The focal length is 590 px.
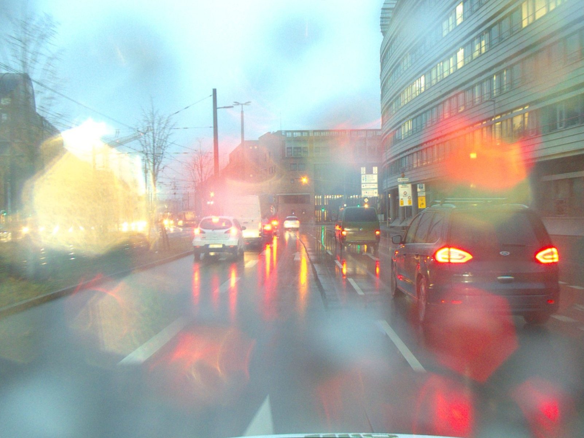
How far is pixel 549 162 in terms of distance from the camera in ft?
115

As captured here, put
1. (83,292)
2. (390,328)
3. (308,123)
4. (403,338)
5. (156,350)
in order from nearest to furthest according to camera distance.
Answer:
(156,350), (403,338), (390,328), (83,292), (308,123)

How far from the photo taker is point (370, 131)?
78294 millimetres

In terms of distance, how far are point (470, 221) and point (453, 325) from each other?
1263 millimetres

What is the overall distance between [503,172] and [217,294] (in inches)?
855

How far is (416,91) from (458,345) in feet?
103

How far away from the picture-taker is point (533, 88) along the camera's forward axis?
34.7m

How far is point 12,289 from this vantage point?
12.5m

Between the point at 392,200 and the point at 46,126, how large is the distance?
43.6m

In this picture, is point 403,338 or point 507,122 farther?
point 507,122

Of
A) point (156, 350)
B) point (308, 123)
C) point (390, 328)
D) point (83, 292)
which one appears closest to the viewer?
point (156, 350)

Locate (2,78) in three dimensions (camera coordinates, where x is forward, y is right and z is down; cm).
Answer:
(1323, -633, -293)

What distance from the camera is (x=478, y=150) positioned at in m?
36.5

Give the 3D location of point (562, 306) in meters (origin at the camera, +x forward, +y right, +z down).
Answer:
(7.27, 3.40, 1.05)

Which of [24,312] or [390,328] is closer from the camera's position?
[390,328]

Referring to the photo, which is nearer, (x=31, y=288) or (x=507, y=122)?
(x=31, y=288)

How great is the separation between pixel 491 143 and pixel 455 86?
161 inches

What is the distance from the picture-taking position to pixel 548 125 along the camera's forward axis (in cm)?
3428

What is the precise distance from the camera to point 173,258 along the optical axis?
20.7 metres

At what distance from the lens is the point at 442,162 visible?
36985 mm

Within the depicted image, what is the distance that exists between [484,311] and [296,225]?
192 feet

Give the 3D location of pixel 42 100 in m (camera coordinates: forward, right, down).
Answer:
(13.40, -5.55, -2.52)

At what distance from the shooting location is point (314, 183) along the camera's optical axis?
3134 inches
